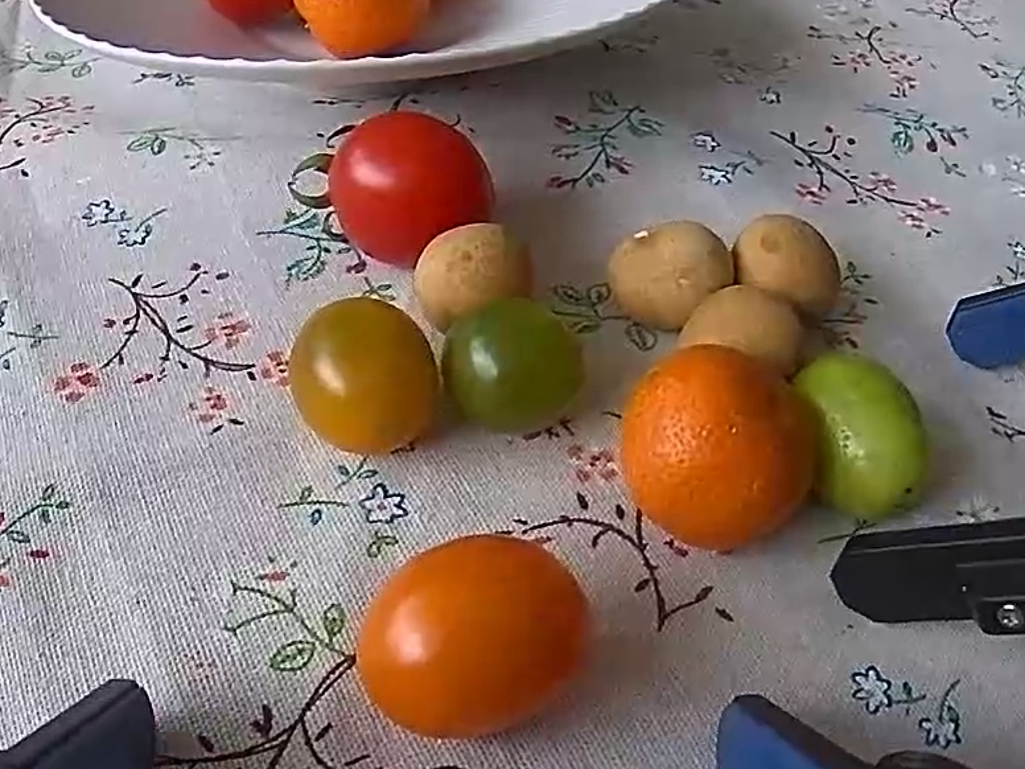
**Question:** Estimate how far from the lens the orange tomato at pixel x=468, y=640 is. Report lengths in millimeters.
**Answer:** ~133 millimeters

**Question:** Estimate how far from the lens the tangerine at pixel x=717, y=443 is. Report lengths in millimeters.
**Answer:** ~157 millimeters

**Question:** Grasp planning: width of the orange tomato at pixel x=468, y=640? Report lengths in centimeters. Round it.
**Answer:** ~3 centimeters

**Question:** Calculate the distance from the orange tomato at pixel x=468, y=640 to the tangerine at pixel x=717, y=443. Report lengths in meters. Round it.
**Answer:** ~0.06 meters

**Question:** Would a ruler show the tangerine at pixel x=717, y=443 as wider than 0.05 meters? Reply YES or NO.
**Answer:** NO

